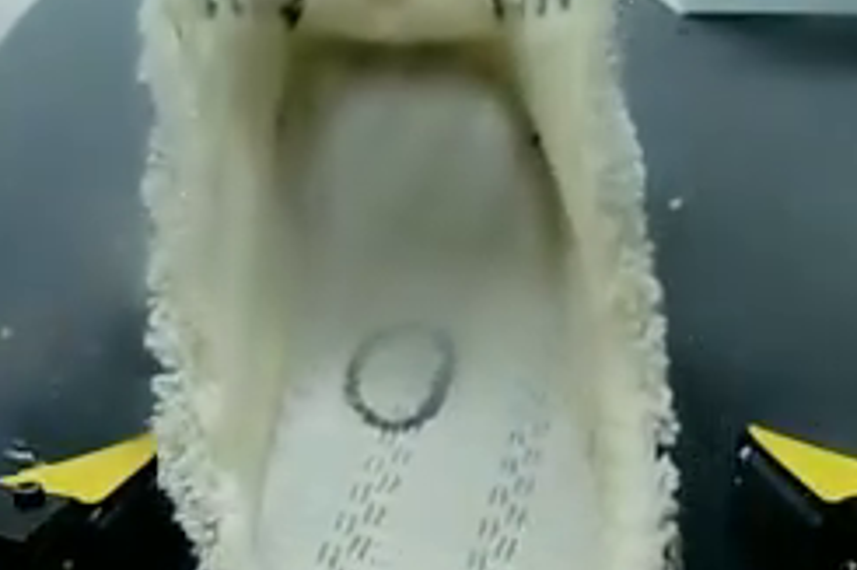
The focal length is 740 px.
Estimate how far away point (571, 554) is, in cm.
11.7
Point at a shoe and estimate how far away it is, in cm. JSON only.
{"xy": [414, 421], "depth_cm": 14.4}
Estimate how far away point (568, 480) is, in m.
0.131
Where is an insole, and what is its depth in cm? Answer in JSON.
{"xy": [431, 543], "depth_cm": 11.9}
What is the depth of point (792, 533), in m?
0.086
